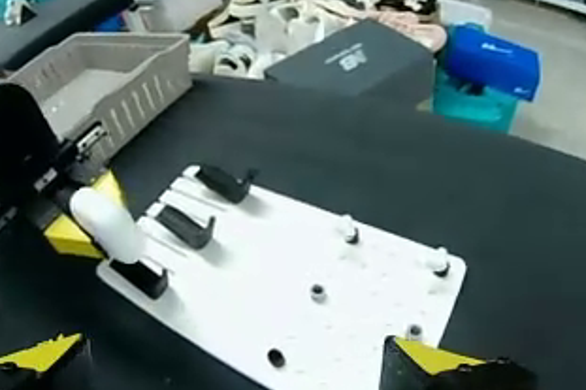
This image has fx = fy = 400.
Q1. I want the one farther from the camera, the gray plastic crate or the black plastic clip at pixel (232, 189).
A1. The gray plastic crate

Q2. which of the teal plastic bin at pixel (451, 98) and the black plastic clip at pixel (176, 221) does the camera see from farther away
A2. The teal plastic bin

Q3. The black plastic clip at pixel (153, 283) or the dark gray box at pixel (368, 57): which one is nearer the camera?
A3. The black plastic clip

